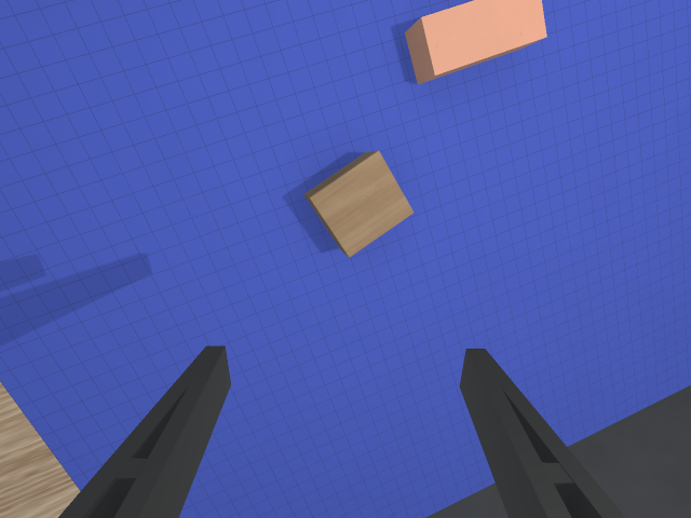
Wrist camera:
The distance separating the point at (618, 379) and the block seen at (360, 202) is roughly 33.2 cm.
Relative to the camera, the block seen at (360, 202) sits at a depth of 23.1 cm.
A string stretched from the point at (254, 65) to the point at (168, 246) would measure 12.8 cm.
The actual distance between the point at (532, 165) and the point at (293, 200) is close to 18.9 cm.
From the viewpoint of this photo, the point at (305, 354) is 28.1 cm away.
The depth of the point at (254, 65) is 22.7 cm.
